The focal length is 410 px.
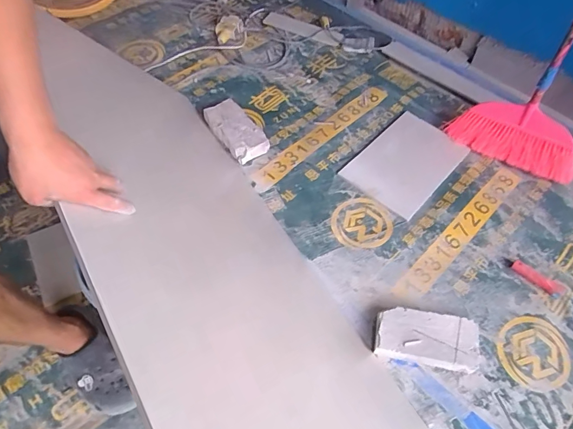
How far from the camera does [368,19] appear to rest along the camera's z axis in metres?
1.51

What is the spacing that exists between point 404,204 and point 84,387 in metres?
0.83

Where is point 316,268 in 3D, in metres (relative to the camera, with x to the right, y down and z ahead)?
(0.075, 0.130, 0.996)

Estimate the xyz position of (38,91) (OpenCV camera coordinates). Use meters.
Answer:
(-0.255, -0.128, 0.458)

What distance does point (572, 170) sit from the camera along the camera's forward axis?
3.455 ft

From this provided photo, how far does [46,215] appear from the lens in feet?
3.52

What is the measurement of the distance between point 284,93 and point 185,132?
0.34 m

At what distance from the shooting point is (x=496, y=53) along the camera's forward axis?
1282 millimetres

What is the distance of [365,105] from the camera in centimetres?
128.0

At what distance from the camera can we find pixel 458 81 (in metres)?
1.34

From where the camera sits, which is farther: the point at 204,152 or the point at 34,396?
the point at 204,152

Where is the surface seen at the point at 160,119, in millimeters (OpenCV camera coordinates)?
(-332, -254, 1155)

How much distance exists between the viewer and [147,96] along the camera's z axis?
1.18m

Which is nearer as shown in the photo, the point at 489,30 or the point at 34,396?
the point at 34,396

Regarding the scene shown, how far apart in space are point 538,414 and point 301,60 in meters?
1.21

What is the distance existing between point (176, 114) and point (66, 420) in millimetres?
790

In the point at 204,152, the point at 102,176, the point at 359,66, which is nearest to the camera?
the point at 102,176

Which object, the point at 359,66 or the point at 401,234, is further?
the point at 359,66

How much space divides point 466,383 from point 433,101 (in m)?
0.86

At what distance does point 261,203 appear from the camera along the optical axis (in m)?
1.10

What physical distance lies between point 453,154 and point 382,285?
1.565ft

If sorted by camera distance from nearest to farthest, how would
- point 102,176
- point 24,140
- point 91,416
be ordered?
1. point 24,140
2. point 102,176
3. point 91,416

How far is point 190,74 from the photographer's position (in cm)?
138.8
